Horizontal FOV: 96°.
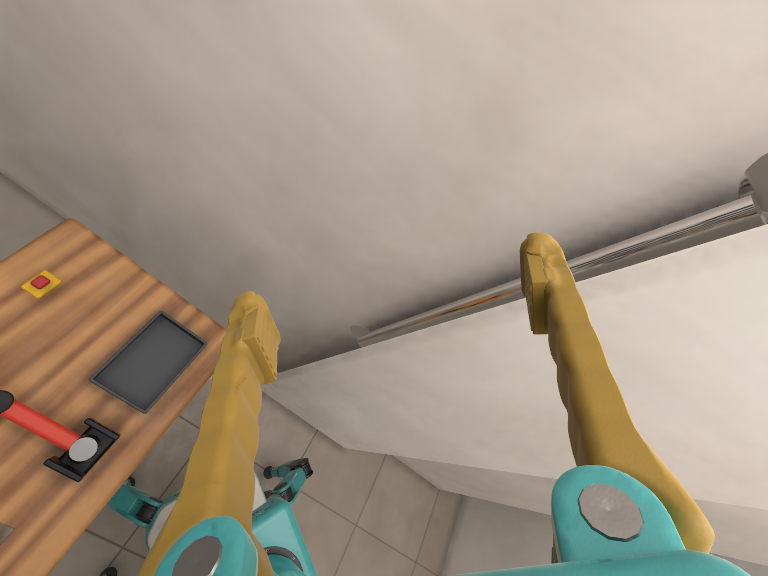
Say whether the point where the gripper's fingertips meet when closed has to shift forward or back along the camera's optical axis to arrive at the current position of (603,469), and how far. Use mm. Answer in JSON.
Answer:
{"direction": "back", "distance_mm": 111}

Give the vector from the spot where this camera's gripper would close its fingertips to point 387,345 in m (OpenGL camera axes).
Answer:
(0.003, -0.118, -0.551)

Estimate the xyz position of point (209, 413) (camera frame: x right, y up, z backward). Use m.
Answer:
(-0.054, -0.039, -0.108)

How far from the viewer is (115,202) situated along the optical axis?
103.1 centimetres

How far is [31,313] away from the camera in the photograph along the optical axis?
629 mm

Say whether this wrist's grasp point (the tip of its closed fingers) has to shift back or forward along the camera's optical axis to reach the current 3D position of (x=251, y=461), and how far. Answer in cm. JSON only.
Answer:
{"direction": "back", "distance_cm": 6.7}

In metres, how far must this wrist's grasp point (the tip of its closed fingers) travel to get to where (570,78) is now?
0.332

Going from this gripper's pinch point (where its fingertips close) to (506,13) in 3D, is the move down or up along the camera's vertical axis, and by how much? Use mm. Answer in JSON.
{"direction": "up", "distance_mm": 267}

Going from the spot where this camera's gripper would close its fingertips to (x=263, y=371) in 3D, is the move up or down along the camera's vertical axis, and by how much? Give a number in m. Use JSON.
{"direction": "down", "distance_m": 0.034}

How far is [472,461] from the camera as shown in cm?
100.4

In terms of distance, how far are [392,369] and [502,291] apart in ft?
1.097

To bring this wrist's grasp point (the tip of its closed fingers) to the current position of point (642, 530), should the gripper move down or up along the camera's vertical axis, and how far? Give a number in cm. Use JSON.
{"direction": "down", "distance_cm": 3.8}

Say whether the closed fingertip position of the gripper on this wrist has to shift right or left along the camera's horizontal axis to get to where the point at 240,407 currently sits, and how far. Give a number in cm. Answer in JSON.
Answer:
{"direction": "left", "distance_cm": 5.1}

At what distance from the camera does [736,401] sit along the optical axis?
0.422 meters

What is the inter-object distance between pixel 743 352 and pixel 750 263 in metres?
0.128

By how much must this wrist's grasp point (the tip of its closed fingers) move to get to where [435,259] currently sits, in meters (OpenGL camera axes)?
(0.088, 0.052, -0.448)

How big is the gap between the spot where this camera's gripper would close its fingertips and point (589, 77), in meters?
0.335

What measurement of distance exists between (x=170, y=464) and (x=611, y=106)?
162.3 cm

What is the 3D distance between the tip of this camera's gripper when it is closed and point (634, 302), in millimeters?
340

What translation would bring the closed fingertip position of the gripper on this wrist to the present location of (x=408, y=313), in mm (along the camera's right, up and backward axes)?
(51, -56, -612)
